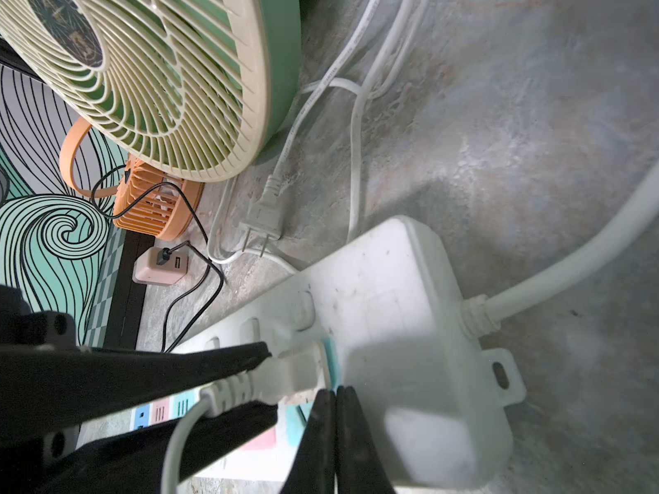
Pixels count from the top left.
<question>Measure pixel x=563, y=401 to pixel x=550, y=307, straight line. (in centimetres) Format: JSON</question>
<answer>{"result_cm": 3}</answer>
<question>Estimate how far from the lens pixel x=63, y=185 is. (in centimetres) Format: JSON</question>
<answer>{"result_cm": 54}</answer>
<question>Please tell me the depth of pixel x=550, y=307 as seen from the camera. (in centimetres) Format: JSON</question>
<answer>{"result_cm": 9}</answer>
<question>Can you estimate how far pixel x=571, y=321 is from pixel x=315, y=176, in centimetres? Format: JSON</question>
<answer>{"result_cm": 15}</answer>
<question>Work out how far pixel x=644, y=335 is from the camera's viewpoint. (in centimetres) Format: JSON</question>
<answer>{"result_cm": 8}</answer>
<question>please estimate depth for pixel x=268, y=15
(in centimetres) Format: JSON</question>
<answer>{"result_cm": 14}</answer>
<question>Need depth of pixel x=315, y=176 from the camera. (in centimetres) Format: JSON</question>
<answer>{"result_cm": 19}</answer>
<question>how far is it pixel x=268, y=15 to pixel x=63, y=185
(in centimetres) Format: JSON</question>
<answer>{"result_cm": 63}</answer>
